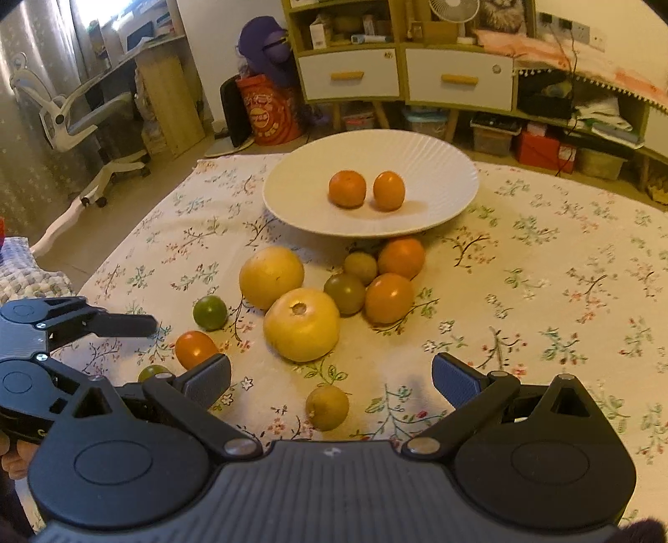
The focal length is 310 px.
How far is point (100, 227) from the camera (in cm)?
121.8
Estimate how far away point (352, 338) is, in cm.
21.5
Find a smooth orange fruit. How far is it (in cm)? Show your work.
Pixel: (346, 185)
Endpoints: (328, 189), (366, 189)
Size in the image = 366 - 328 = 38 px
Physical size ≈ 3.7 cm
Distance from the camera = focal length * physical size / size in the image = 310 * 3.7 / 38 = 30.2 cm
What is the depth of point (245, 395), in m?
0.20
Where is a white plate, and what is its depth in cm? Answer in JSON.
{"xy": [439, 176], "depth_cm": 29.4}
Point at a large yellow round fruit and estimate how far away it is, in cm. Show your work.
Pixel: (302, 325)
Endpoints: (277, 351), (331, 298)
Size in the image = sqrt((331 - 277)^2 + (351 - 298)^2) = 76 px
Physical size ≈ 4.9 cm
Distance from the camera = focal length * physical size / size in the image = 310 * 4.9 / 76 = 20.0 cm
